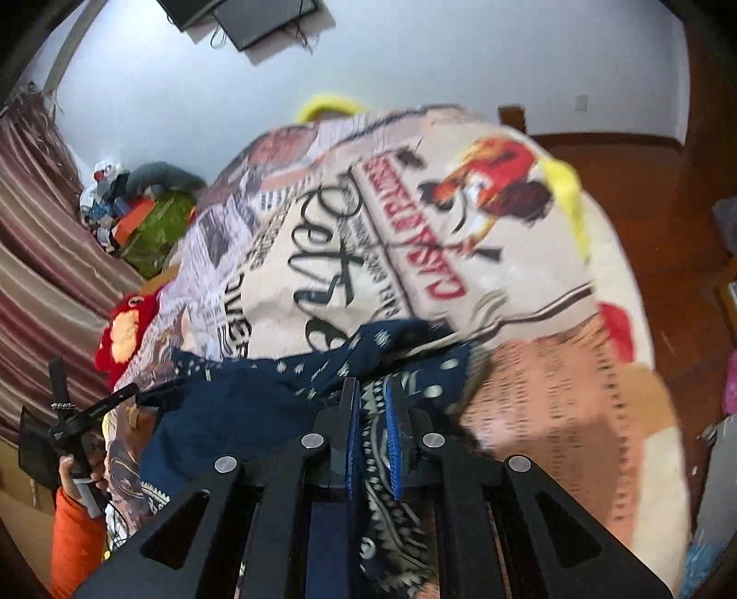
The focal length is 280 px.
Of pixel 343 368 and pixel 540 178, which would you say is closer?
pixel 343 368

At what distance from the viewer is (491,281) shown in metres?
0.24

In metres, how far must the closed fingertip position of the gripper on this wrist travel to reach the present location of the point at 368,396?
0.05

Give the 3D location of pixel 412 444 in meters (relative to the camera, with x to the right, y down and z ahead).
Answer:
(0.012, 0.039, 0.077)

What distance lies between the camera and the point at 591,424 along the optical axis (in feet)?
0.41

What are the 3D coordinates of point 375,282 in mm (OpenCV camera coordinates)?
(3, -27, 262)

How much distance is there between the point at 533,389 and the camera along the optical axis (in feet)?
0.51

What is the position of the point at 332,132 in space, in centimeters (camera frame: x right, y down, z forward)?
(-8.3, -37.9, 51.4)

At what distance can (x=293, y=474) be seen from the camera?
61 millimetres

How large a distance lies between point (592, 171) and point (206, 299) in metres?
1.53

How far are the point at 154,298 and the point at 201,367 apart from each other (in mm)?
456

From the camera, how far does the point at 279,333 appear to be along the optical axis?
0.31 metres

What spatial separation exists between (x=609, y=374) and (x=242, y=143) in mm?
1669

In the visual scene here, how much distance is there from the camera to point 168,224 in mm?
1287

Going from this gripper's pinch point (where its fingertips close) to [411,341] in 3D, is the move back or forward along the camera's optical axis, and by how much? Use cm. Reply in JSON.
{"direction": "forward", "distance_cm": 5.7}

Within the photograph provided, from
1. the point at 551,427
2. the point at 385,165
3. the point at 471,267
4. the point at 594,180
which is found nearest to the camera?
the point at 551,427

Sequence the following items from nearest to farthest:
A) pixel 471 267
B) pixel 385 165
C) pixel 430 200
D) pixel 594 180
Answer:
pixel 471 267
pixel 430 200
pixel 385 165
pixel 594 180

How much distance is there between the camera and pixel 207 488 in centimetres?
5.2

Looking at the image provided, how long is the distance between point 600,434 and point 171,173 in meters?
1.89

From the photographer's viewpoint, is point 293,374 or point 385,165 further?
point 385,165

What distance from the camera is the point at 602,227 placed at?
11.30 inches

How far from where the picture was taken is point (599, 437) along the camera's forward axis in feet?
0.39

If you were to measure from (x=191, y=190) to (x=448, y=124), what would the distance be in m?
1.68

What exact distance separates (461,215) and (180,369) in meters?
0.47

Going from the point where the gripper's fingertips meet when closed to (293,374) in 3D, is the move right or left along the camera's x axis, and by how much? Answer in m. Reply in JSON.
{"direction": "left", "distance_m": 0.067}

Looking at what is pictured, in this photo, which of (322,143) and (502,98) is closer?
(322,143)

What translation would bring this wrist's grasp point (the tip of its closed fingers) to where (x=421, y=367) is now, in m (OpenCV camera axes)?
(0.031, -0.001, 0.045)
